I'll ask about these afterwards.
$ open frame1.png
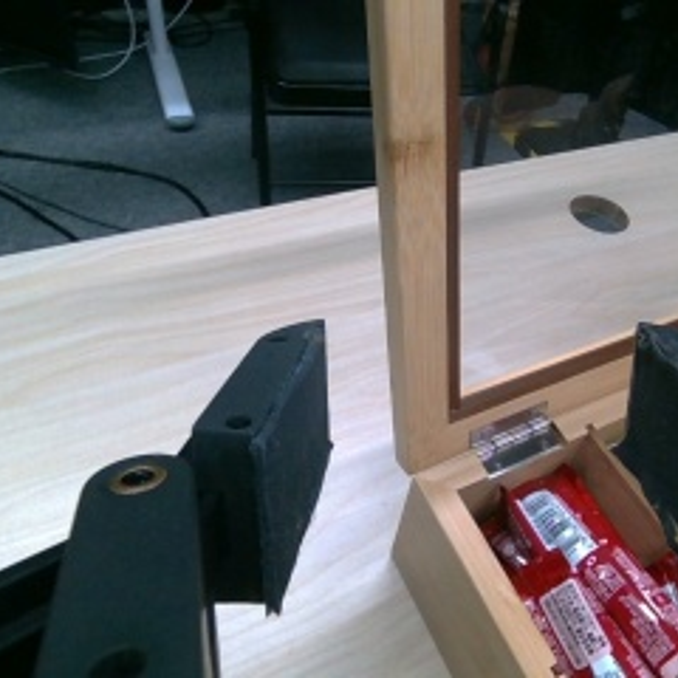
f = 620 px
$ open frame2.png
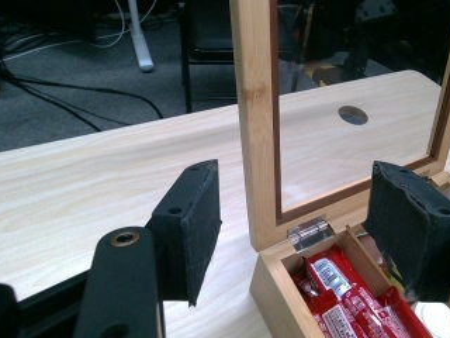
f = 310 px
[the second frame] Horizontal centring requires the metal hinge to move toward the left.
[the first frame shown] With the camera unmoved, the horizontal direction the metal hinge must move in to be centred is left.
